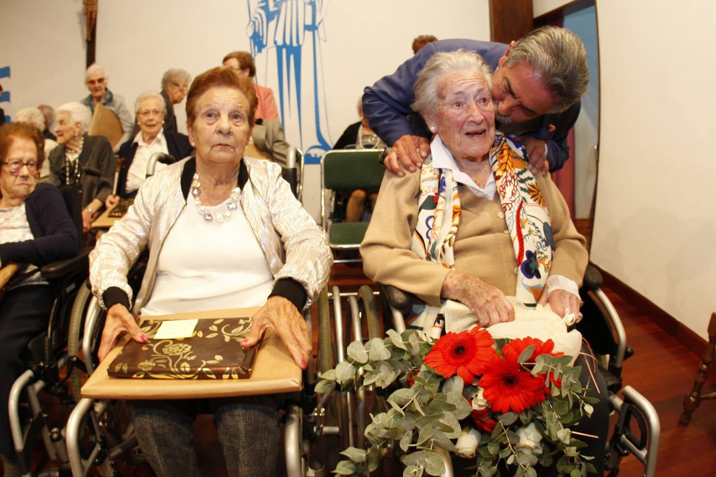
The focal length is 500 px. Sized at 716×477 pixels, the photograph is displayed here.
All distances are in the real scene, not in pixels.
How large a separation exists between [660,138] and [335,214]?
2163 millimetres

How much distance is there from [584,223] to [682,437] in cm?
334

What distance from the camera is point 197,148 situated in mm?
1688

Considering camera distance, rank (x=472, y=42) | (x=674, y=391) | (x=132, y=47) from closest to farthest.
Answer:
1. (x=472, y=42)
2. (x=674, y=391)
3. (x=132, y=47)

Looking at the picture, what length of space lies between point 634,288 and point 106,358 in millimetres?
3093

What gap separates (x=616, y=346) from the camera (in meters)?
1.58

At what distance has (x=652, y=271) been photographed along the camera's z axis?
9.77 ft

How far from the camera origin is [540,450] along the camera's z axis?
44.8 inches

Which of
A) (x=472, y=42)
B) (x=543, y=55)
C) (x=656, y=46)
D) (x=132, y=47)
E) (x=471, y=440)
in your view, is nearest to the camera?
(x=471, y=440)

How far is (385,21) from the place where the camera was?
502 centimetres

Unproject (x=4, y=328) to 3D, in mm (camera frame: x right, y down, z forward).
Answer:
(-1241, 316, 1741)

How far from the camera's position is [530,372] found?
3.76 feet

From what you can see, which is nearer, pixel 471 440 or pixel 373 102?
pixel 471 440

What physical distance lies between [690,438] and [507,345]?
1409 mm

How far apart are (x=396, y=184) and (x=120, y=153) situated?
9.36 ft

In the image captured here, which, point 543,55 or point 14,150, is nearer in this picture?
point 543,55

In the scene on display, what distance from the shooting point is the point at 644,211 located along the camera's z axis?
304cm

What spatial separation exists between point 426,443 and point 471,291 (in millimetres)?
507

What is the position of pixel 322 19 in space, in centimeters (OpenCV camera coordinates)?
(-35, -220, 498)

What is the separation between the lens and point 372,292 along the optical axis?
1737 millimetres

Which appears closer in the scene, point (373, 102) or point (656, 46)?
point (373, 102)

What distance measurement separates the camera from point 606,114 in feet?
11.3

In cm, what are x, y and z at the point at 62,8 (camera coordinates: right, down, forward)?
(-300, -233, 502)
